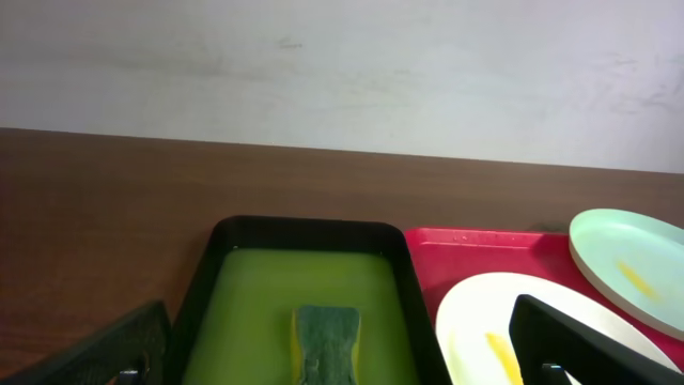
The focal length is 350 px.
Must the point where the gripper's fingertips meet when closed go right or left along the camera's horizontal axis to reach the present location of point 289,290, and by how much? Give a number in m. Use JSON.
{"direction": "left", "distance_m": 0.049}

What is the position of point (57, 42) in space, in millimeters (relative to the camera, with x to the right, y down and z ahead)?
(-423, -223, 508)

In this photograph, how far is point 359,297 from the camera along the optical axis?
12.58 inches

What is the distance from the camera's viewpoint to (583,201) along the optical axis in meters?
0.55

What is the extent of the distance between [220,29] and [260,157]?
0.654ft

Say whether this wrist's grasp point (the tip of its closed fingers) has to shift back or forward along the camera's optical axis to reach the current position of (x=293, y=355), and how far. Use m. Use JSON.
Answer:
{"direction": "forward", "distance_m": 0.165}

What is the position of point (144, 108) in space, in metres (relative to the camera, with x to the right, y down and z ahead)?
(-0.325, -0.139, 0.565)

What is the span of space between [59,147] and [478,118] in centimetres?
68.2

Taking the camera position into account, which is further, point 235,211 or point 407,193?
point 407,193

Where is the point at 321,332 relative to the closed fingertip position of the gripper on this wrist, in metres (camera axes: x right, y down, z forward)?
(-0.015, 0.069, 0.160)

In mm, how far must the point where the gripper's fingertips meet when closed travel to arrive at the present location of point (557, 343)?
52

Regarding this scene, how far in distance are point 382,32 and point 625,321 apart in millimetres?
469

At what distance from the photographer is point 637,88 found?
0.61 metres

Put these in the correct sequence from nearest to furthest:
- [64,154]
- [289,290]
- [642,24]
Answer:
[289,290], [64,154], [642,24]

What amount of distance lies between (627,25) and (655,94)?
0.15 metres

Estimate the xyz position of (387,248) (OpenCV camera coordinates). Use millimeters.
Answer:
(47, 59, 369)

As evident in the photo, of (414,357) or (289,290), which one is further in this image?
(289,290)

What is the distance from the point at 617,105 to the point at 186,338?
75.9 cm

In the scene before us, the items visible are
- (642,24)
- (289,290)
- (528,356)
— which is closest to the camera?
(528,356)

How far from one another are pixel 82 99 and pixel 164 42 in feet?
0.56

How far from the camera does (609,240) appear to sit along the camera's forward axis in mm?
424

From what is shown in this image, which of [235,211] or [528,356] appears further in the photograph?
[235,211]

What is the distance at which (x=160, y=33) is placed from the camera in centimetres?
51.3

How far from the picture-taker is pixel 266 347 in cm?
26.7

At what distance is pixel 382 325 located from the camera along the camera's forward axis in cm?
29.4

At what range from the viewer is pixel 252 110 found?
57.9 cm

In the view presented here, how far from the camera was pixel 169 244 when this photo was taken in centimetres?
36.3
